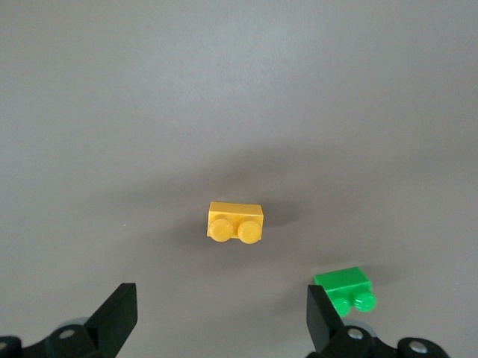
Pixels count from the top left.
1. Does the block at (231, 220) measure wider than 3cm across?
Yes
